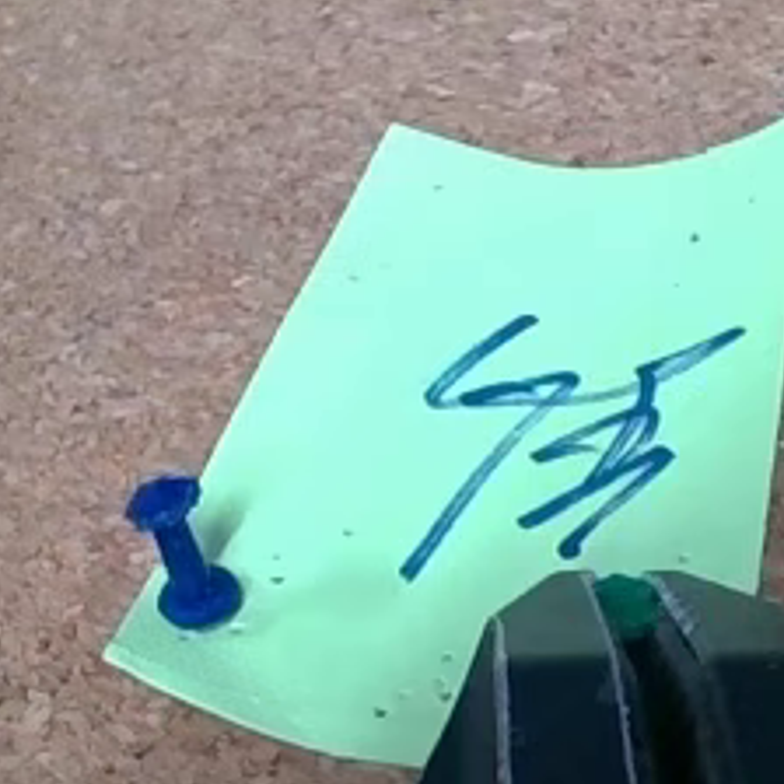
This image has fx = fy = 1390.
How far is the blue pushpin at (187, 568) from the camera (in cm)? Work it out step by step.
True size ≈ 1.4 cm
Edge pixels: (151, 478), (211, 627)
Apparent size = √((211 - 151)² + (627 - 478)²) = 161 px
Distance = focal length × true size / apparent size = 1390 × 1.4 / 161 = 12.1 cm
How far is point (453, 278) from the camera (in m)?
0.15
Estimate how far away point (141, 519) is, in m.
0.12
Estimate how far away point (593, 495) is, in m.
0.12
